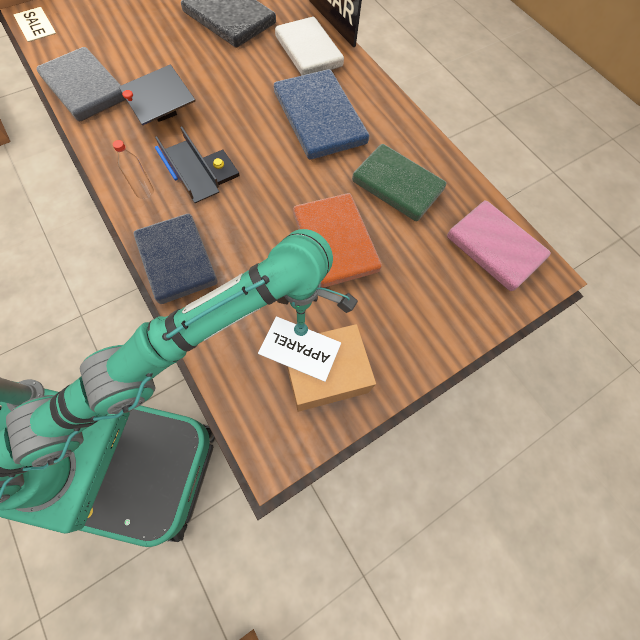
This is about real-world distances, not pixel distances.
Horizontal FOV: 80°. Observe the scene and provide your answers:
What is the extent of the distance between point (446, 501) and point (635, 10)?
11.327 feet

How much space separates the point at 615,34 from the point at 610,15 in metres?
0.132

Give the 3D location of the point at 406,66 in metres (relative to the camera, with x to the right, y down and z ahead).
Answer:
(0.655, -1.919, 2.876)

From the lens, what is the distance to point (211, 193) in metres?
1.372

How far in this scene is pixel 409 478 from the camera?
1.813m

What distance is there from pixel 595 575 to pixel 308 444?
161.6cm

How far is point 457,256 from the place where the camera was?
1341mm

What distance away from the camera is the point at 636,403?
6.570 ft

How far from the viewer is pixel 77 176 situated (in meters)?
2.358

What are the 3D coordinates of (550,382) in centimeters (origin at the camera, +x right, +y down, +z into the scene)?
(122.6, 33.3, 202.2)

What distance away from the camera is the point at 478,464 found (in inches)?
72.90

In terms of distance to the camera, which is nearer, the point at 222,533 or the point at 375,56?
the point at 222,533

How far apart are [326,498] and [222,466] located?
0.510 m

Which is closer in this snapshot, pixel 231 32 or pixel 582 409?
pixel 231 32

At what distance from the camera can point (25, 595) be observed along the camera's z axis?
5.166ft

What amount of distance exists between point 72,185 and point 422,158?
210.4cm

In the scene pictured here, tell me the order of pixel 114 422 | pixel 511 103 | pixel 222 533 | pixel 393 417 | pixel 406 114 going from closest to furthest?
1. pixel 114 422
2. pixel 393 417
3. pixel 406 114
4. pixel 222 533
5. pixel 511 103

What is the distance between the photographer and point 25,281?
208.5 cm

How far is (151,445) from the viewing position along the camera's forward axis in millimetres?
1567

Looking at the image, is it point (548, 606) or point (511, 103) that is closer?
point (548, 606)

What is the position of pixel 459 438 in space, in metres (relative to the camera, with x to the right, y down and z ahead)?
(0.695, 0.590, 1.892)

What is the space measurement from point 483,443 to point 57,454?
70.80 inches

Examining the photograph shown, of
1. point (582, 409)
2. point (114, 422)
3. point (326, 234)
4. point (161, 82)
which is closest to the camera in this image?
point (114, 422)
